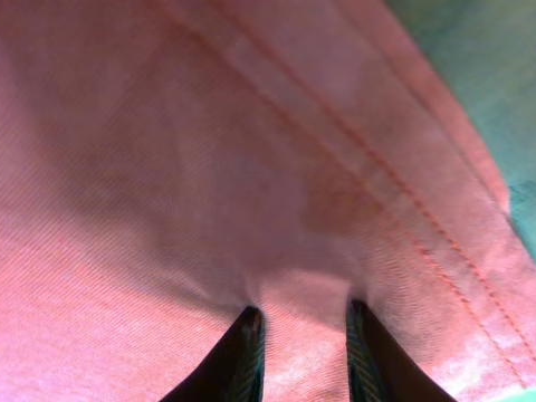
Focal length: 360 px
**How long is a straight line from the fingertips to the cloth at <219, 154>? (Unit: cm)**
Around 5.2 cm

